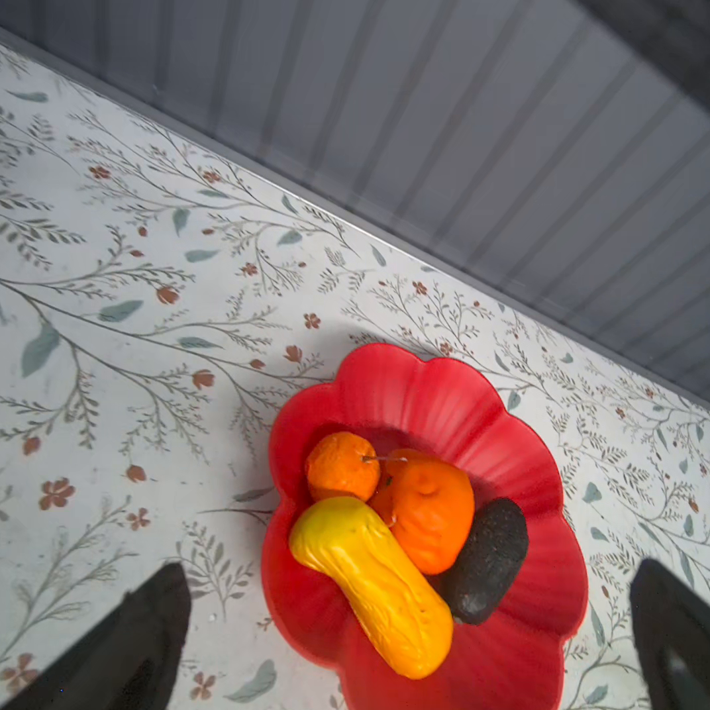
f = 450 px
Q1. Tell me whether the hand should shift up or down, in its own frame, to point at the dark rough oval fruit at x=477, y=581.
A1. Move the gripper down.

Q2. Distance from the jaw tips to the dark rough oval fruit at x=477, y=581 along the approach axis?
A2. 137 millimeters along the approach axis.

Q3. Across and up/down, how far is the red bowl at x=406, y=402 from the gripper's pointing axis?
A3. Move 2 millimeters right and 131 millimeters down.

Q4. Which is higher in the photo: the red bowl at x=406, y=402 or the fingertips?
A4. In the photo, the red bowl at x=406, y=402 appears higher than the fingertips.

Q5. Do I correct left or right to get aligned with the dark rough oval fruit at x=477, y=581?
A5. Right!

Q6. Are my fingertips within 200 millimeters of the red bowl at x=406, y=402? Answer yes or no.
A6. no

